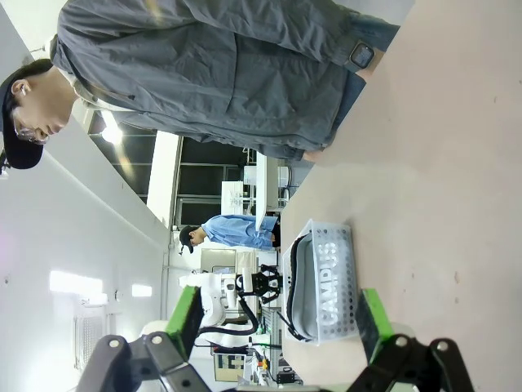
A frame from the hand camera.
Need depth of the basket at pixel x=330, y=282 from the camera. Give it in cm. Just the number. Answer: 46.4
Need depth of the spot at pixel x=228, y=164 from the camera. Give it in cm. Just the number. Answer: 581.4
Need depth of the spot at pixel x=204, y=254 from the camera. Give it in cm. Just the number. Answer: 548.6
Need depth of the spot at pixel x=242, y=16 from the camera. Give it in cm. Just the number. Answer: 41.3
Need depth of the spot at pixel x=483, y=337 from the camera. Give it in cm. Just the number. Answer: 18.1
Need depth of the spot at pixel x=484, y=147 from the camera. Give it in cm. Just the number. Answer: 19.9
